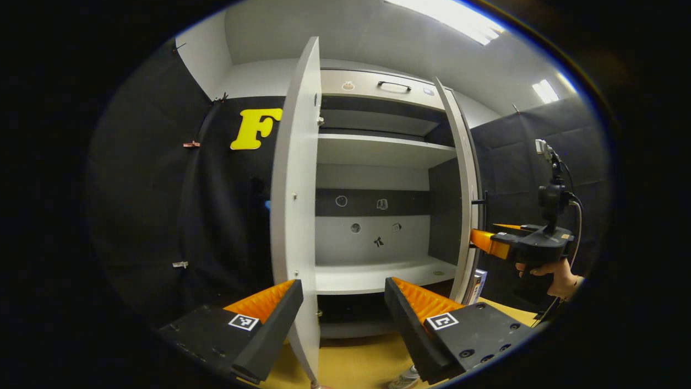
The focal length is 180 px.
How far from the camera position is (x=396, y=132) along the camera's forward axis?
2.374 feet

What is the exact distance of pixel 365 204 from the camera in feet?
2.27

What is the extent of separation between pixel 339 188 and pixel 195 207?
76.4 centimetres

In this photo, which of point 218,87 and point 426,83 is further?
point 218,87

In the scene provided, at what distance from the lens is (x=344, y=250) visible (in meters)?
0.67

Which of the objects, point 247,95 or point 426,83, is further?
point 247,95

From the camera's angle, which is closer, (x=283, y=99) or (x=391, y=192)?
(x=391, y=192)

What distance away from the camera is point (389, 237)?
687 millimetres

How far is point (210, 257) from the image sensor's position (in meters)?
0.66

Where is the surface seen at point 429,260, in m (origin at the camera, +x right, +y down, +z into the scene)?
(0.348, 0.308, 0.620)

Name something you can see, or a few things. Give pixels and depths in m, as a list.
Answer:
- cabinet [377,178]: 0.708 m
- shelves [377,275]: 0.511 m

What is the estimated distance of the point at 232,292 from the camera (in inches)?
26.17

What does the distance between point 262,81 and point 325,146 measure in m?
0.93

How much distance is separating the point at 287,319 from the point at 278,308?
0.054 feet

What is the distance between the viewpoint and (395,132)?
72.4cm

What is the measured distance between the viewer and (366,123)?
655 mm

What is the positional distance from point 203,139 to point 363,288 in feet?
3.63

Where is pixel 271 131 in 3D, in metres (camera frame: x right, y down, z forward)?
(-0.393, -0.383, 0.825)
